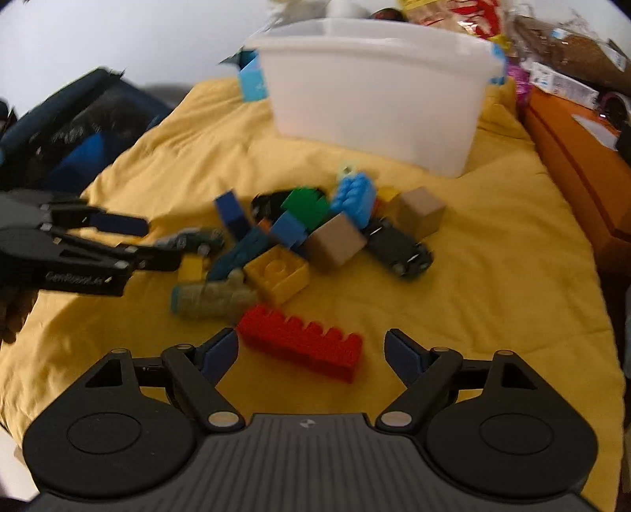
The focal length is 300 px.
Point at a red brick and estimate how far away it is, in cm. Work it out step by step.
Location: (300, 343)
Edge pixels: (239, 321), (360, 361)
Apparent size = √((360 - 239)² + (361 - 321)²) = 127 px
Real size ≈ 7.2 cm
Distance = focal length · real size / apparent size = 300 · 7.2 / 127 = 17.0 cm
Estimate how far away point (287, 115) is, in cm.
32.1
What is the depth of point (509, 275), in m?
0.188
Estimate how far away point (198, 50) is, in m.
0.681
